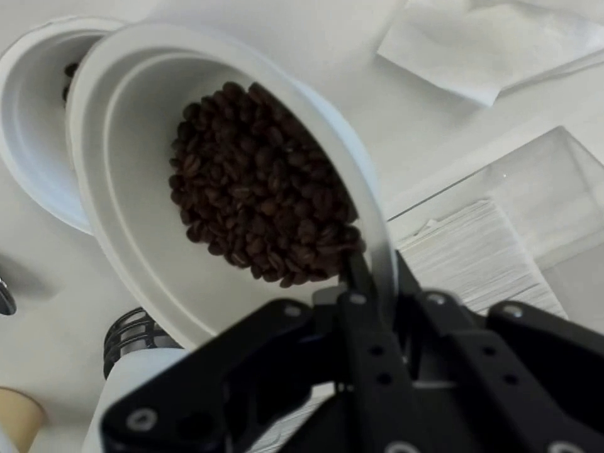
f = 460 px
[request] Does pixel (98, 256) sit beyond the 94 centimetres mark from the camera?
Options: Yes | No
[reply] No
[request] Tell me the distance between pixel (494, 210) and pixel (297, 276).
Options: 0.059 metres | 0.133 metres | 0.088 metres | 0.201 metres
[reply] 0.201 metres
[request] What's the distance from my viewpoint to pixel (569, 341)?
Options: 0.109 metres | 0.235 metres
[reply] 0.109 metres
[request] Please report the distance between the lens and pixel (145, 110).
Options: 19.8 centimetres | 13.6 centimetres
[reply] 19.8 centimetres
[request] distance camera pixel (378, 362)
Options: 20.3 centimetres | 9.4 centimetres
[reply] 9.4 centimetres
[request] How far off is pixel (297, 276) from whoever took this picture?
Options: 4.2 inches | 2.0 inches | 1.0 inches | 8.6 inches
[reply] 8.6 inches
